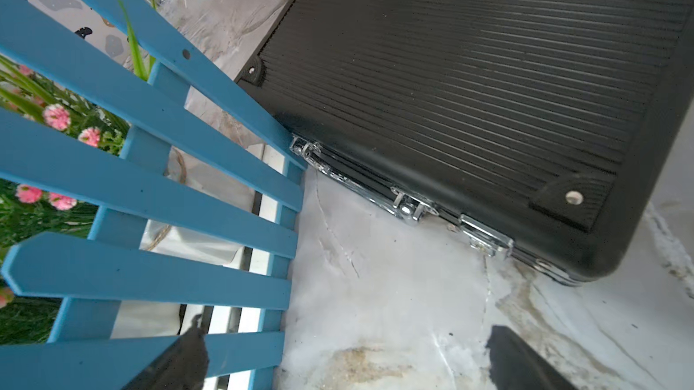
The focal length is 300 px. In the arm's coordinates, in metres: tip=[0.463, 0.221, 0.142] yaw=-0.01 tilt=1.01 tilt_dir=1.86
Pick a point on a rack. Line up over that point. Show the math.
Rack: pixel (149, 272)
Where the gripper would land: (427, 342)
Offset right in the image ≈ -0.106 m
Offset up in the image ≈ 0.026 m
Image right, in the arm's axes = (cos(yaw), sin(yaw)) = (cos(-0.01), sin(-0.01)) = (1.000, -0.010)
Image up, in the arm's axes = (-sin(yaw), cos(yaw)) = (0.010, 1.000)
Move = offset right * image right + offset up * image up = -0.106 * (1.000, -0.010) + 0.026 * (0.010, 1.000) = (-0.106, 0.027) m
Target = tip + move = (0.463, 0.221) + (-0.106, 0.027) = (0.357, 0.248) m
Length of the move = sqrt((-0.106)^2 + 0.027^2) = 0.109 m
Lined up to begin with (within 0.02 m)? 0.109 >= 0.02, so no
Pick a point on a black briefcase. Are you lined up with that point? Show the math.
Black briefcase: pixel (482, 60)
Where the gripper would land: (427, 342)
Offset right in the image ≈ 0.062 m
Offset up in the image ≈ 0.140 m
Image right, in the arm's axes = (cos(yaw), sin(yaw)) = (cos(-0.01), sin(-0.01)) = (1.000, -0.010)
Image up, in the arm's axes = (-sin(yaw), cos(yaw)) = (0.010, 1.000)
Move = offset right * image right + offset up * image up = 0.062 * (1.000, -0.010) + 0.140 * (0.010, 1.000) = (0.063, 0.139) m
Target = tip + move = (0.463, 0.221) + (0.063, 0.139) = (0.526, 0.360) m
Length of the move = sqrt(0.063^2 + 0.139^2) = 0.153 m
Lined up (within 0.02 m)? 0.153 >= 0.02, so no
